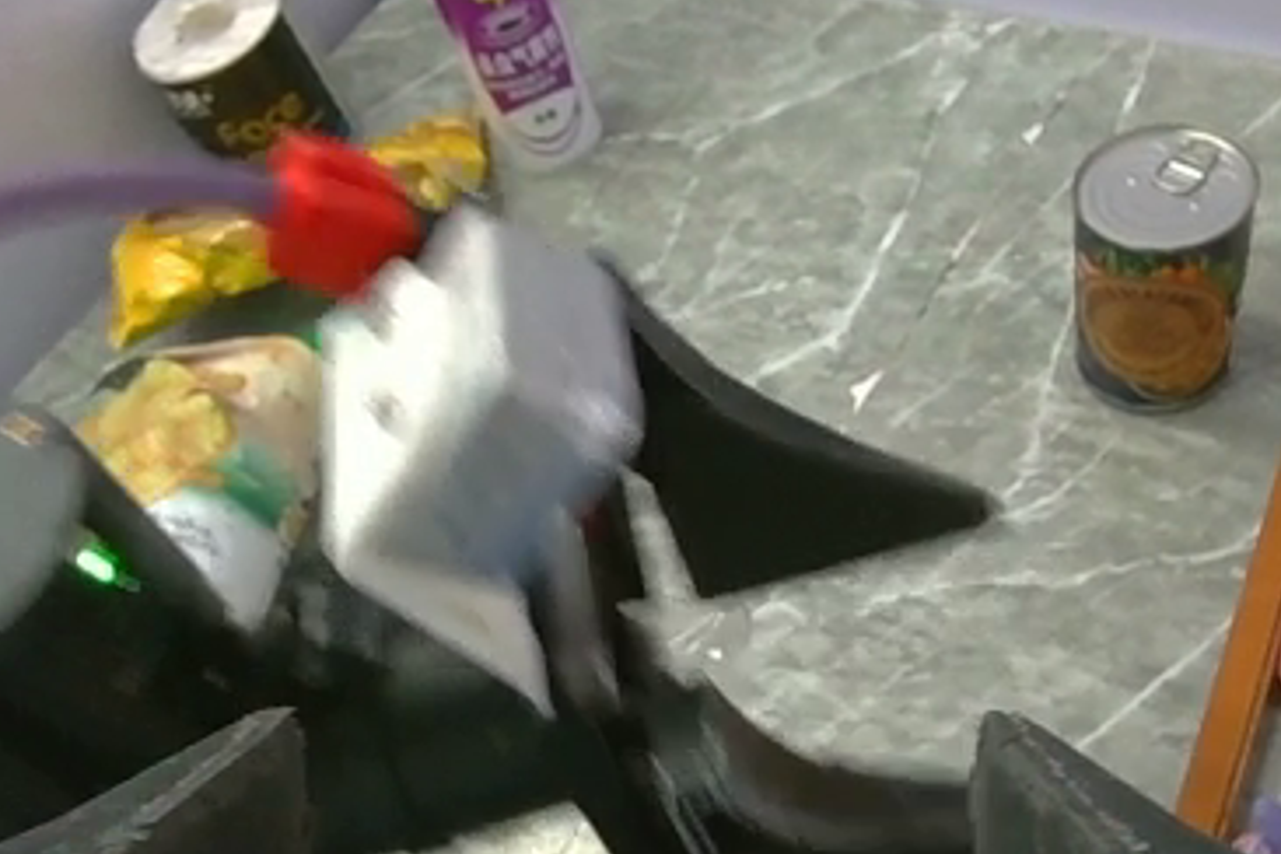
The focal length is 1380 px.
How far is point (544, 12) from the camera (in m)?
0.763
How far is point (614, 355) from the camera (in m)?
0.213
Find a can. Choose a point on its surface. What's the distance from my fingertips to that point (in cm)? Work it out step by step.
Where the fingertips would meet: pixel (636, 749), depth ≈ 14.9 cm
Can: pixel (1160, 197), depth ≈ 57.2 cm
Forward = object depth − fingertip depth = 57.2 − 14.9 = 42.3 cm
Right of the fingertips ≈ 20.4 cm
Down from the fingertips ≈ -17.7 cm
Straight-line distance = √(forward² + right² + down²) = √(42.3² + 20.4² + (-17.7)²) = 50.2 cm
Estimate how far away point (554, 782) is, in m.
0.268
